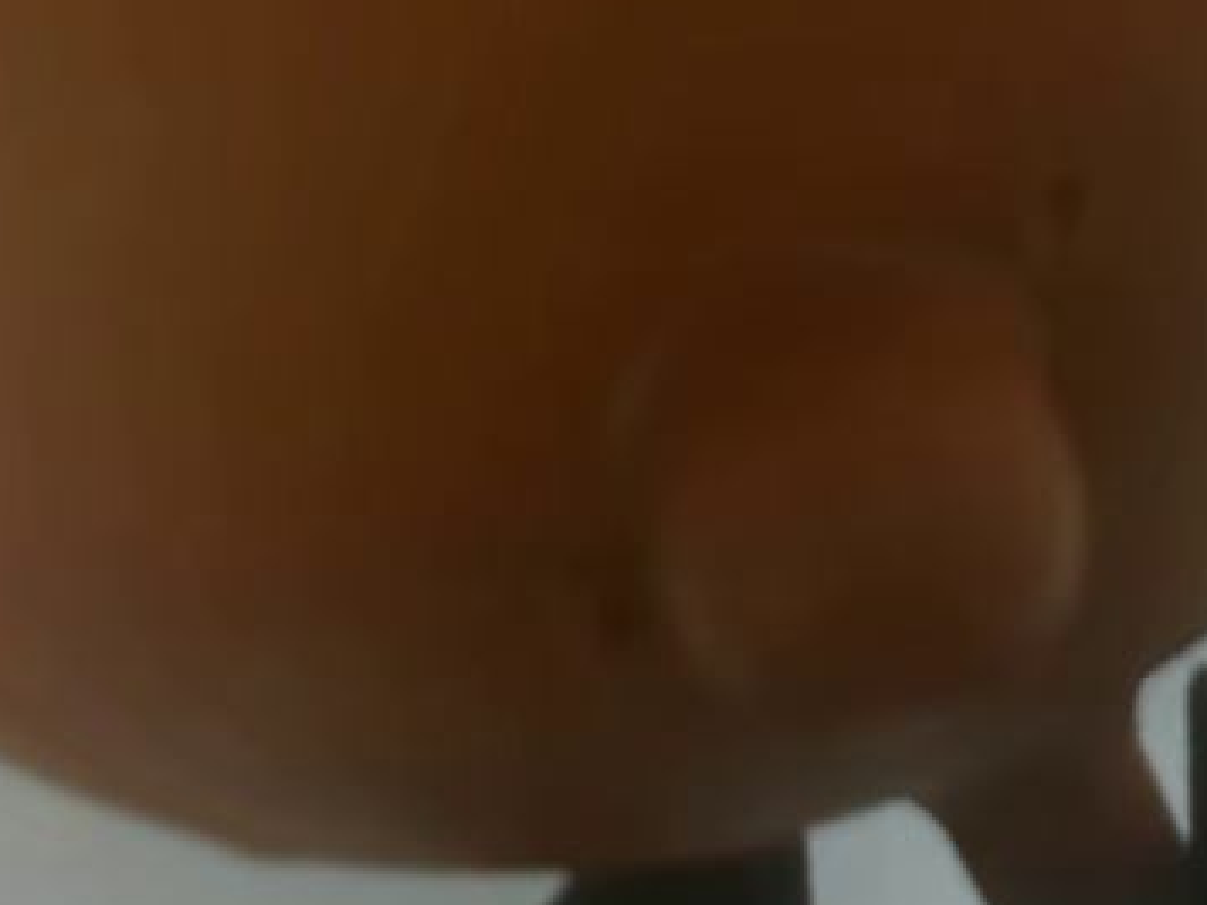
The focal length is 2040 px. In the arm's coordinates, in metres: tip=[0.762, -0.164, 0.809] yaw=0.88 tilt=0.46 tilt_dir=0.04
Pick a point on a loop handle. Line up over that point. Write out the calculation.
Loop handle: at (1059, 889)
Spot straight below the gripper: (977, 781)
Offset right in the image ≈ 0.000 m
Offset up in the image ≈ 0.008 m, ignoring height (the point only appears below the landing spot because of the viewpoint)
Image right, in the arm's axes = (cos(yaw), sin(yaw)) = (cos(0.88), sin(0.88)) = (0.637, 0.771)
Image up, in the arm's axes = (-sin(yaw), cos(yaw)) = (-0.771, 0.637)
Move = offset right × image right + offset up × image up = 0.000 × (0.637, 0.771) + 0.008 × (-0.771, 0.637) = (-0.006, 0.005) m
Goal = tip + move = (0.762, -0.164) + (-0.006, 0.005) = (0.756, -0.159) m
Distance to move = √((-0.006)² + 0.005²) = 0.008 m
Already lined up (within 0.02 m)? 0.008 < 0.02, so yes
